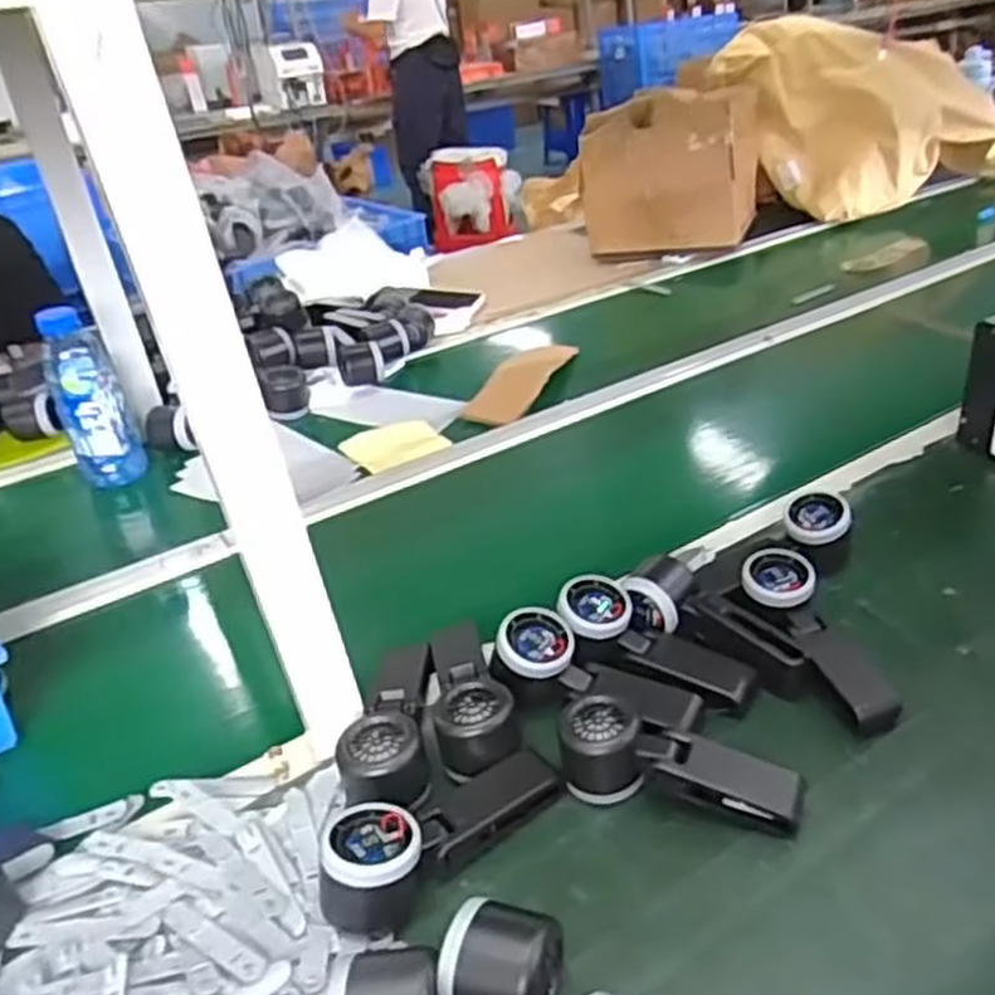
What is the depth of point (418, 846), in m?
0.549
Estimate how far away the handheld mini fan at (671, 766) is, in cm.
60.5
